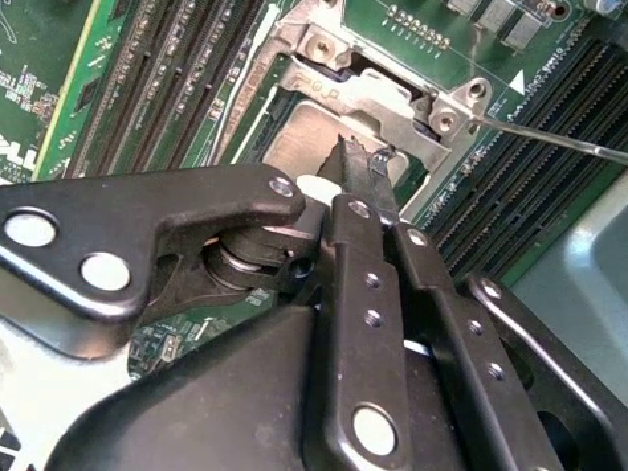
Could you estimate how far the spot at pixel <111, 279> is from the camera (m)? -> approximately 0.069 m
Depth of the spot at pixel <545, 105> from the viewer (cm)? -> approximately 16.6 cm
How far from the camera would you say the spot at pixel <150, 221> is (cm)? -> approximately 8.2 cm
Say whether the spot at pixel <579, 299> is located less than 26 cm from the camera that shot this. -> yes
